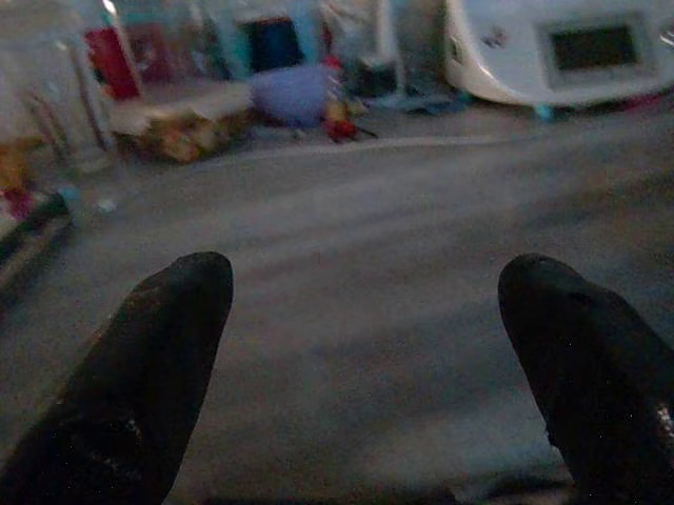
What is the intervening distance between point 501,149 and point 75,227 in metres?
0.369

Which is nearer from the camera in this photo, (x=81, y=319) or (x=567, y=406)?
(x=567, y=406)

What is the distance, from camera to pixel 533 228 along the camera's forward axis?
262mm

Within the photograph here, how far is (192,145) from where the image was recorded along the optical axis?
44.7cm

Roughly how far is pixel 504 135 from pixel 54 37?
0.492m

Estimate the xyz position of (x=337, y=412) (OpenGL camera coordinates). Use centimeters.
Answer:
(-0.2, -6.1, -16.3)

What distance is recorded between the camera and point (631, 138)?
0.372 m

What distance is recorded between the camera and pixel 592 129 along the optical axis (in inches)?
15.72

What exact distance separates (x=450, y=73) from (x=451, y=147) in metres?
0.166

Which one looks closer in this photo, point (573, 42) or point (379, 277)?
point (379, 277)

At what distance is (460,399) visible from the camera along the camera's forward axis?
0.162 metres

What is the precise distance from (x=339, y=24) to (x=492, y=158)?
0.336m

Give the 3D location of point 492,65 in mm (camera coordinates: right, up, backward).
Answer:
(156, 194, -442)

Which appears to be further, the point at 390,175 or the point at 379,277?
the point at 390,175

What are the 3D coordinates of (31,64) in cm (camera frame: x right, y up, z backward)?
(-32.8, 19.8, -44.6)

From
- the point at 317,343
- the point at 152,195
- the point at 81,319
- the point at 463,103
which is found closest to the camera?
the point at 317,343

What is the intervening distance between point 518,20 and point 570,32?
0.173 ft

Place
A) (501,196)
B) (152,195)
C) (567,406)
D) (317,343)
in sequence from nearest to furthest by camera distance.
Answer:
(567,406) → (317,343) → (501,196) → (152,195)

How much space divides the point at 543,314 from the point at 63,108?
54.4cm

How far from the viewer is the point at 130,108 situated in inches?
17.62

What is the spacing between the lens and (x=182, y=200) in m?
0.370

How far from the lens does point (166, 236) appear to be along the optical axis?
31.5cm

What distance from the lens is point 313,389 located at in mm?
173
